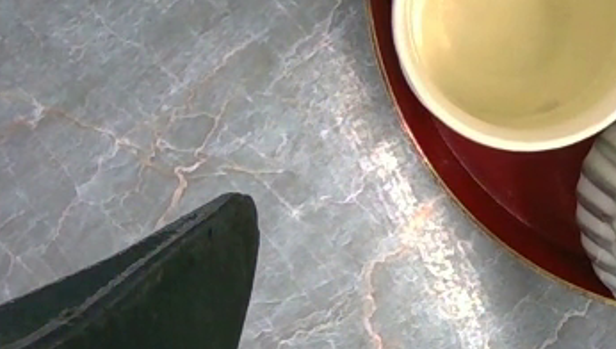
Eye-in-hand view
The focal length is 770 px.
<question>quick q: the point at (344, 168) under 20 cm from the cam? Format: JSON</question>
<answer>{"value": false}</answer>
<question>From the camera's viewpoint, is the point at (316, 125) closer in than the point at (517, 139)? Format: JSON</question>
<answer>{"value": false}</answer>
<question>How far back from the lens is the point at (191, 186) in cm? Round it. Format: JSON</question>
<answer>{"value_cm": 36}</answer>
<question>Please tell me the depth of the point at (470, 316) as seen from the camera. Measure in cm. Round it. Format: JSON</question>
<answer>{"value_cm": 36}</answer>
<question>Could you estimate how far the point at (428, 137) is from the camera in cm? Round it. Format: JSON</question>
<answer>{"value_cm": 33}</answer>
<question>For this image, is the point at (575, 348) less than 20 cm away from the camera? Format: JSON</question>
<answer>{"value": false}</answer>
